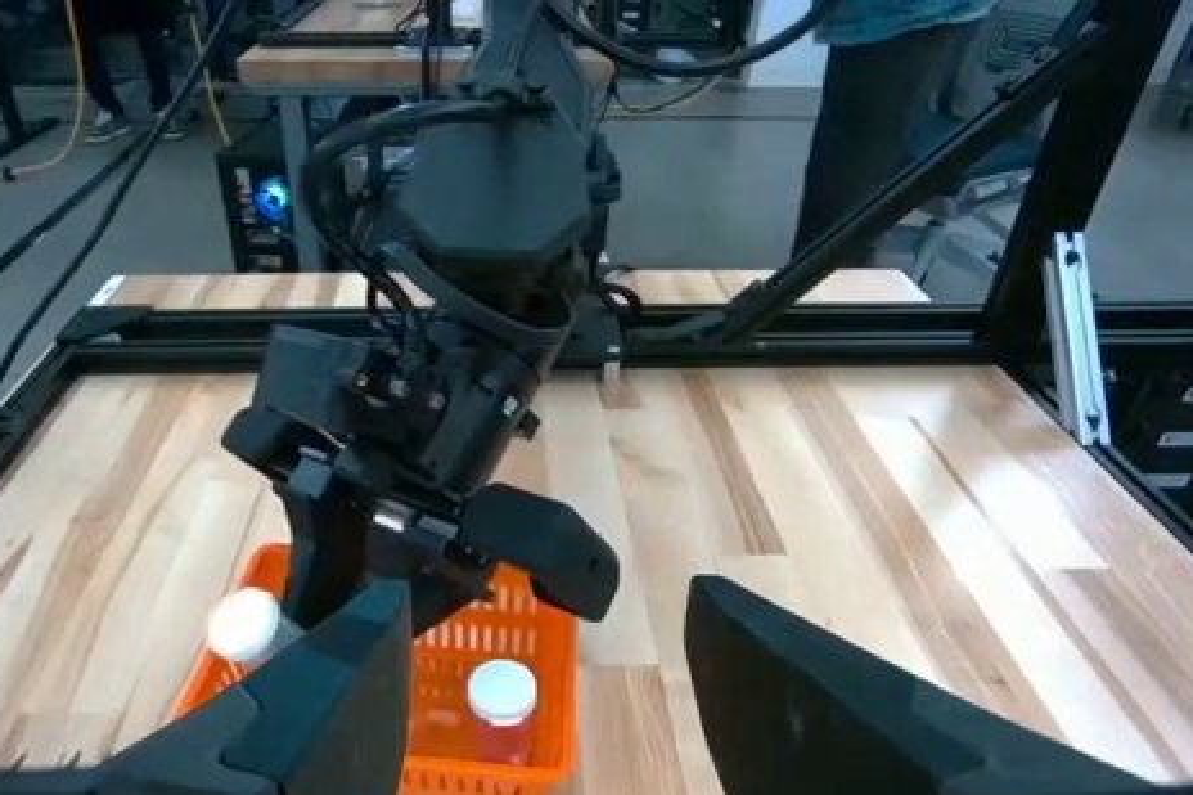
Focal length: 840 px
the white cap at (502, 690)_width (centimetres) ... 2.6
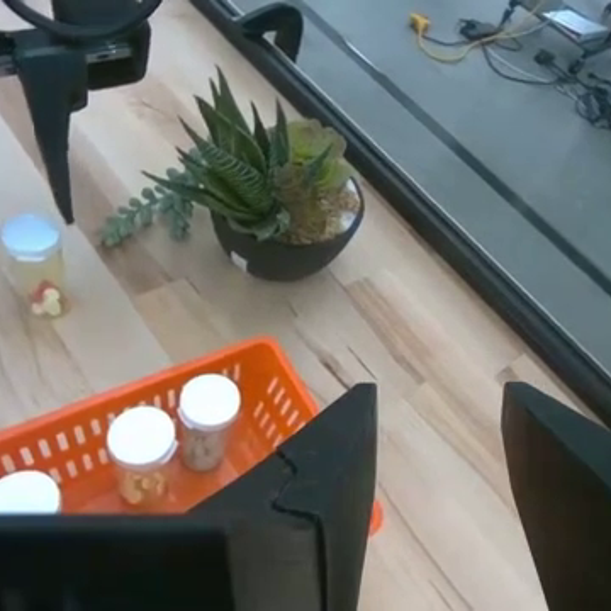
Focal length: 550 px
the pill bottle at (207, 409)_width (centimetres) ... 2.2
